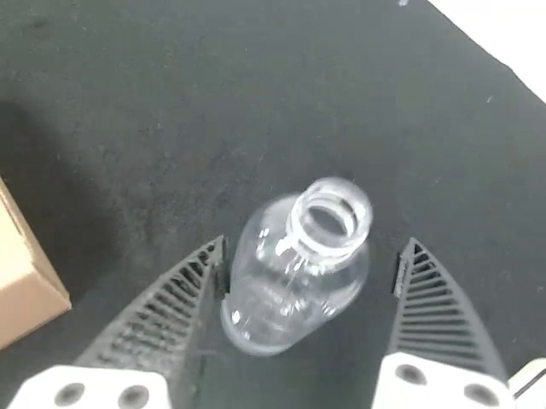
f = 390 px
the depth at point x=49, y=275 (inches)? 6.3 inches
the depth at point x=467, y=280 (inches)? 8.6 inches
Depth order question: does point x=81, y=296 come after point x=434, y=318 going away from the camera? yes
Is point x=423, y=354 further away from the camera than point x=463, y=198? no
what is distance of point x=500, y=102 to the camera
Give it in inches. 11.4 inches
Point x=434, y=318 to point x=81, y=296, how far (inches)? 6.3 inches
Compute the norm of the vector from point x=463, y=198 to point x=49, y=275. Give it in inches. 9.1 inches
